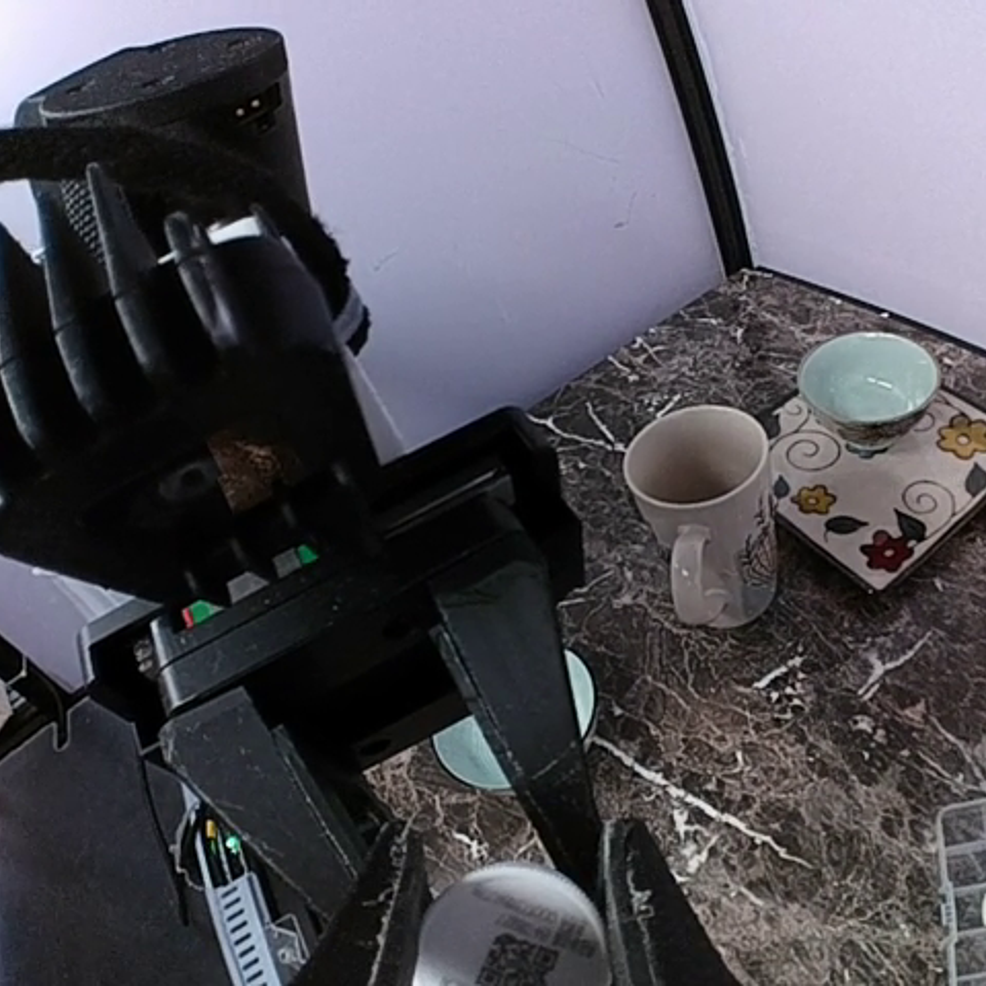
**closer to camera: the small bowl at (869, 385) or the mug at (697, 467)?**
the mug

**How far should the jaws open to grab the mug at (697, 467)?**
7.4 centimeters

**Need depth of the cap at (510, 923) from the camera.**
6.7 centimeters

